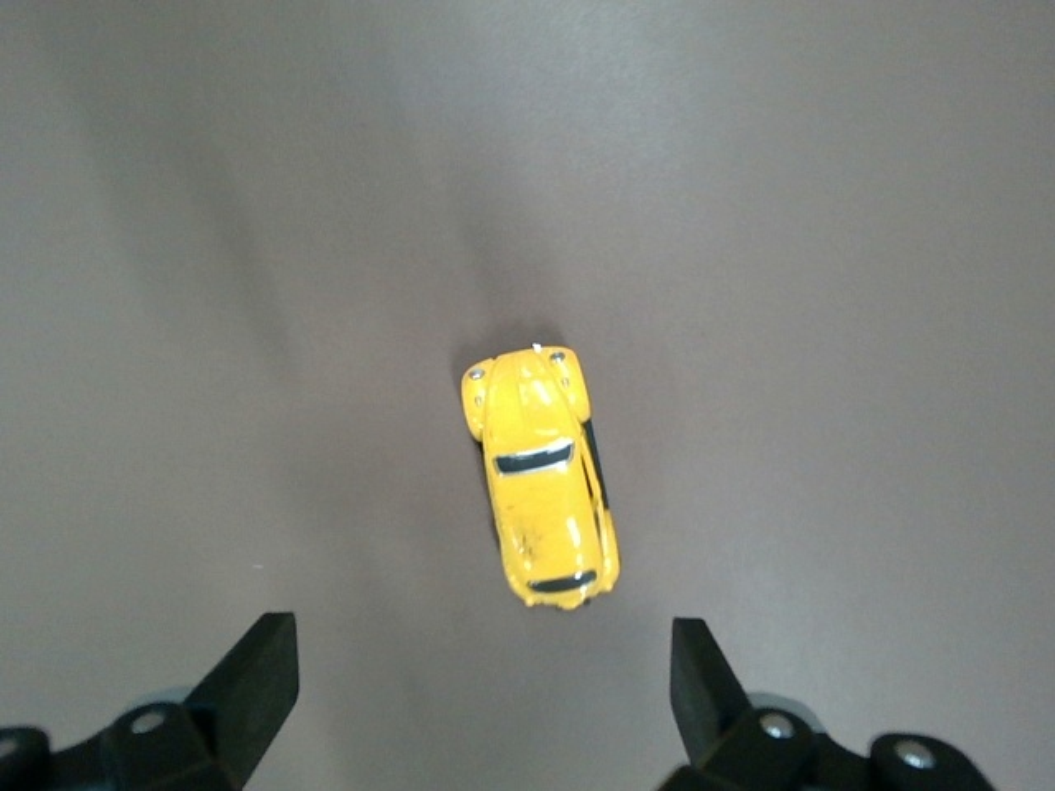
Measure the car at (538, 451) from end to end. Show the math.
Actual size ≈ 10.4 cm
Endpoints: (513, 351), (577, 607)
Size in pixels = √((577 - 513)² + (607 - 351)²) = 264 px
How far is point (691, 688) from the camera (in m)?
0.129
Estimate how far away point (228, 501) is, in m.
0.269
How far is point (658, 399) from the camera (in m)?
0.258
